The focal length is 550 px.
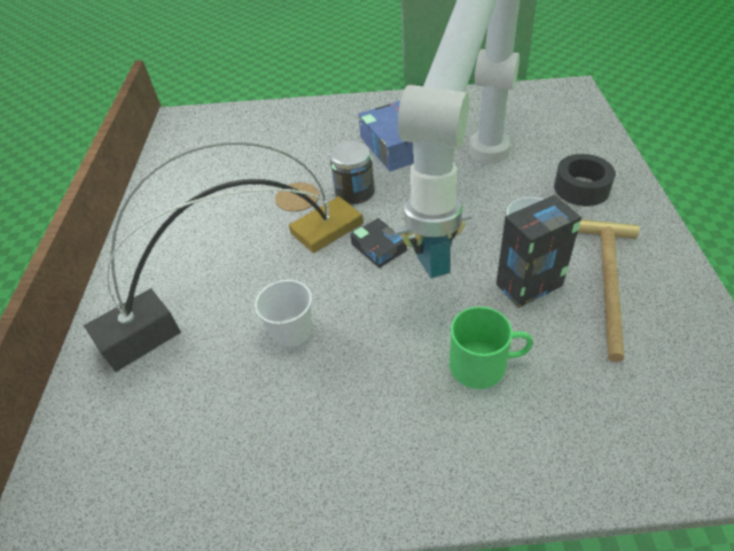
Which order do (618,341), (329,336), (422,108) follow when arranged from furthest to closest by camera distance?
(329,336) > (618,341) > (422,108)

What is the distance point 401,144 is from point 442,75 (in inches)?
18.88

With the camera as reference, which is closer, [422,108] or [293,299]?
[422,108]

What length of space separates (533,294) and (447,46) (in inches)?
16.96

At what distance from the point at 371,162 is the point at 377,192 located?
0.087 metres

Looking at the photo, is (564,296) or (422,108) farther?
(564,296)

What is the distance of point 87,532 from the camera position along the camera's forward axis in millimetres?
747

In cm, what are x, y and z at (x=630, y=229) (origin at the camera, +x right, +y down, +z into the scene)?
(49.6, -8.8, 100.3)

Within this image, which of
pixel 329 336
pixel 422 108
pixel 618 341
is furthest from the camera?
pixel 329 336

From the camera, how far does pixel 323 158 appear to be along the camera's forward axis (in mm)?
1269

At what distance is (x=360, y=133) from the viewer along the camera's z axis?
1.303 meters

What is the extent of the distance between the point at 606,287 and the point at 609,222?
16.7cm

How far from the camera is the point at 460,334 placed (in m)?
0.861

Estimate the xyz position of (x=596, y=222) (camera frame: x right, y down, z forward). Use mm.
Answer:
(439, -102, 1021)

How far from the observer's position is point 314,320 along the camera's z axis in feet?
3.124

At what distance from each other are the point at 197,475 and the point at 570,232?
660 mm

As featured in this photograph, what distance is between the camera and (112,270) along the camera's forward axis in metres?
0.857

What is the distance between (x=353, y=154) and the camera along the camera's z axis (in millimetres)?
1092

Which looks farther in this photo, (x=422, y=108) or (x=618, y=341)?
(x=618, y=341)

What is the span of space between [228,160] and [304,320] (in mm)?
580

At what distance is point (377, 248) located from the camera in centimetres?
101.6

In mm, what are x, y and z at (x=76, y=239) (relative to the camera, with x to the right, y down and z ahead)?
(-524, -65, 1031)

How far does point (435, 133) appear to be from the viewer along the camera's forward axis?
2.235ft
